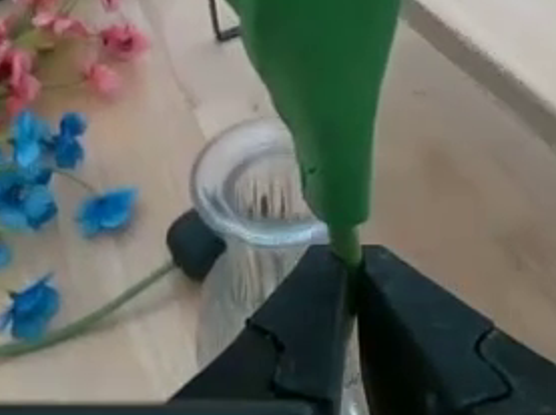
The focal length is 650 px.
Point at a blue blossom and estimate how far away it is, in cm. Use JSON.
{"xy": [103, 215], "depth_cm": 35.2}
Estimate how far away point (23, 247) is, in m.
0.34
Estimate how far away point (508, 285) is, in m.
0.31
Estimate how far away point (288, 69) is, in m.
0.09
